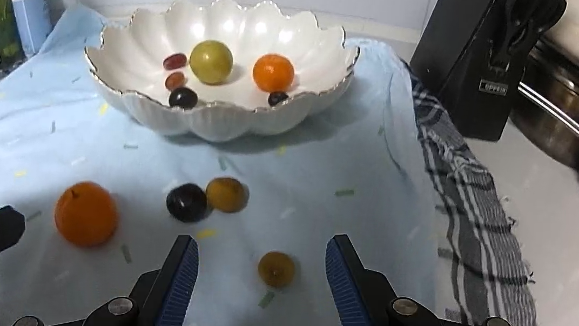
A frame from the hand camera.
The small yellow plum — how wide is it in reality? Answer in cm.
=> 2.3 centimeters
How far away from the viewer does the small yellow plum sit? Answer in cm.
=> 18.8 centimeters
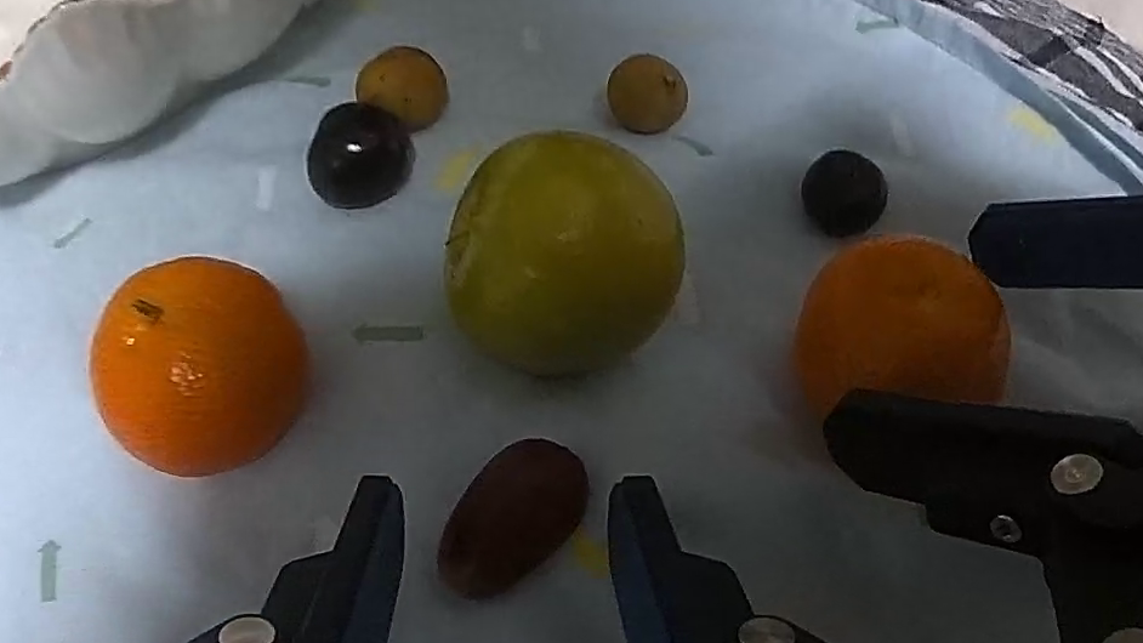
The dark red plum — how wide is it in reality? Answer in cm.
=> 1.9 centimeters
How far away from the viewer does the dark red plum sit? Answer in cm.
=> 12.0 centimeters
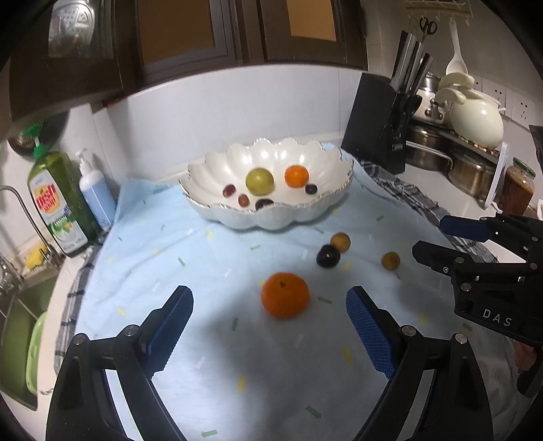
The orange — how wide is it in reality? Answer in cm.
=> 4.6 centimeters
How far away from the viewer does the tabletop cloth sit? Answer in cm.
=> 26.5 centimeters
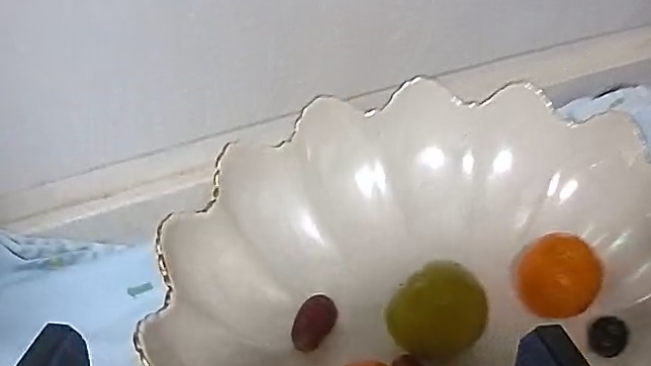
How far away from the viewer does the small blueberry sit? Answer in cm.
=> 26.2 centimeters
